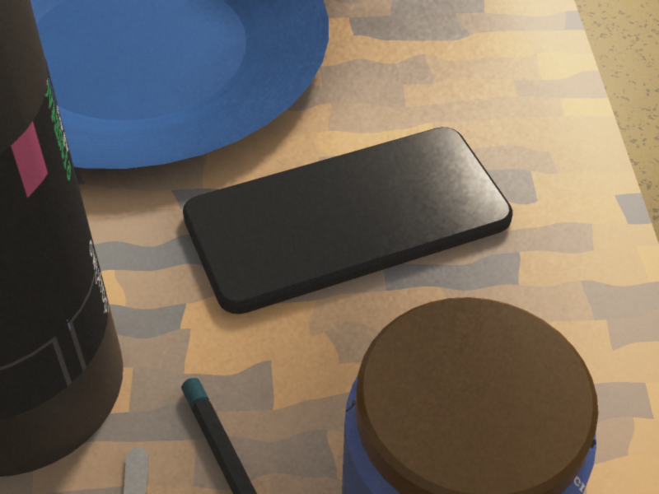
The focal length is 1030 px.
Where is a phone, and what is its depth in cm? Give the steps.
Position in the image: (343, 218)
Edge pixels: (201, 260), (486, 170)
Span in the image = sqrt((486 - 201)**2 + (260 - 170)**2) = 299 px
Real span ~ 14.1 cm
Depth = focal length * real span / span in the image = 1030 * 14.1 / 299 = 48.6 cm
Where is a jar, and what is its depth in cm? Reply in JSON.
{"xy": [469, 406], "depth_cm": 30.5}
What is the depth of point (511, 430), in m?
0.300
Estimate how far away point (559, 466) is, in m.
0.293
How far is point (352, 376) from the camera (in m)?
0.423
